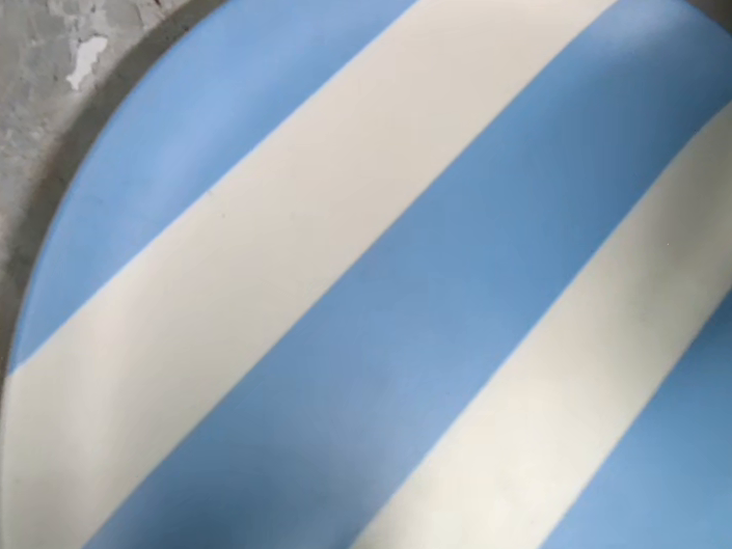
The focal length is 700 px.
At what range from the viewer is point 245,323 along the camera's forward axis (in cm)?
13.3

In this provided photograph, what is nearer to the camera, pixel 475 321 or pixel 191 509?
pixel 191 509

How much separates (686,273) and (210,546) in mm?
122

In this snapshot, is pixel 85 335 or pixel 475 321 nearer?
pixel 85 335

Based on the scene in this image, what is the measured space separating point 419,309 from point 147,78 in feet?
0.229

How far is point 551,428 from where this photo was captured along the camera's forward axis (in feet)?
0.517

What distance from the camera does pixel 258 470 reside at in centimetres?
13.0

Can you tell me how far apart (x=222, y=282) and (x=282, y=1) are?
2.11 inches

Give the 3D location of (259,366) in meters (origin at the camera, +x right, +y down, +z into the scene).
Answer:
(-0.021, 0.017, 0.133)

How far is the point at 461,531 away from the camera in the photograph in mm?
147

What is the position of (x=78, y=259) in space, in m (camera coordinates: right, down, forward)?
(-0.051, -0.002, 0.115)

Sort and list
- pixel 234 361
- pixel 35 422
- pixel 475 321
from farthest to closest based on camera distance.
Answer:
pixel 475 321 > pixel 234 361 > pixel 35 422

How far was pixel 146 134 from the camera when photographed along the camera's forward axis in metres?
0.123

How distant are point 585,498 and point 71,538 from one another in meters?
0.105

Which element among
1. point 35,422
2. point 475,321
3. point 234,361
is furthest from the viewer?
point 475,321

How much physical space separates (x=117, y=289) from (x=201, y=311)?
17 millimetres

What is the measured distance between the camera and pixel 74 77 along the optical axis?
12.6 cm

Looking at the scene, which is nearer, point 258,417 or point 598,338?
point 258,417

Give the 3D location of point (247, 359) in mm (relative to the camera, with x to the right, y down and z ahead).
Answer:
(-23, 15, 132)

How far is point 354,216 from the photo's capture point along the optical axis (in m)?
0.145

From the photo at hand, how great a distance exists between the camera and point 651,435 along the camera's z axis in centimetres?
16.8

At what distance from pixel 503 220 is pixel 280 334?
0.183 feet

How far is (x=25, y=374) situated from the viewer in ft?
0.361
